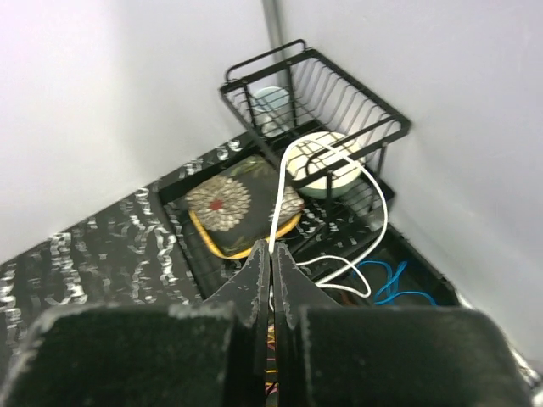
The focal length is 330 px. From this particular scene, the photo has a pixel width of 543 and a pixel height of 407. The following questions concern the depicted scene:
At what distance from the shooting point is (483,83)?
0.36m

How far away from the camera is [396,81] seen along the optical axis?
47.6 cm

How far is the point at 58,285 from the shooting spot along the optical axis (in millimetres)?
701

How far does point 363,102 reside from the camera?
56.3cm

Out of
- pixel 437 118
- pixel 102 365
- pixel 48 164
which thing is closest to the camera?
pixel 102 365

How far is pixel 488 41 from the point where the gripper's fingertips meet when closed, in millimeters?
343

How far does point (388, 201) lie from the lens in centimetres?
63.9

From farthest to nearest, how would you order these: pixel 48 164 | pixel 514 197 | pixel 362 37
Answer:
pixel 48 164
pixel 362 37
pixel 514 197

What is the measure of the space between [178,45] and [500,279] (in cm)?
67.7

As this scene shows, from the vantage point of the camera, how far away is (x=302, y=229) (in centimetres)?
67.4

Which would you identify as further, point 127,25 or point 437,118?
point 127,25

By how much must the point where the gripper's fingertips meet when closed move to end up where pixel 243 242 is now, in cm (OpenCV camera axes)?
(-5.9, 4.9, 48.3)

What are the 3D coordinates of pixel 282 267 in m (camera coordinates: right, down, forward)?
(0.003, 0.020, 0.111)

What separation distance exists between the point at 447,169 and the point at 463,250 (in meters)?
0.15

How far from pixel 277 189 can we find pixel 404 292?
0.31 meters

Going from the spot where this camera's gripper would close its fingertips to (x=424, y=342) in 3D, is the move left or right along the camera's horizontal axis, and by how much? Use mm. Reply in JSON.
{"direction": "right", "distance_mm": 16}

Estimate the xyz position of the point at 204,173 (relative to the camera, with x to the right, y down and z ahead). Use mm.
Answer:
(-154, -74, 724)

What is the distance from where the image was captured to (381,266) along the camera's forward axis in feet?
1.97

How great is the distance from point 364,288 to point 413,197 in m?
0.18

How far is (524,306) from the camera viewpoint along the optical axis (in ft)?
1.56

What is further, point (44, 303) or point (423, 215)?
point (44, 303)

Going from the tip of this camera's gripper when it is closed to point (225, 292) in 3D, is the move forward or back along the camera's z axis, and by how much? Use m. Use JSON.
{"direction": "back", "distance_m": 0.059}

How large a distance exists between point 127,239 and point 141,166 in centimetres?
17.2

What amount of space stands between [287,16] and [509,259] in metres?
0.57

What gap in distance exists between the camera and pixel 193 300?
2.071 feet

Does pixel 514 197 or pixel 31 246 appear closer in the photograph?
pixel 514 197

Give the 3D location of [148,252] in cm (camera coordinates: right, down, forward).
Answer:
(-26.9, 9.6, 70.8)
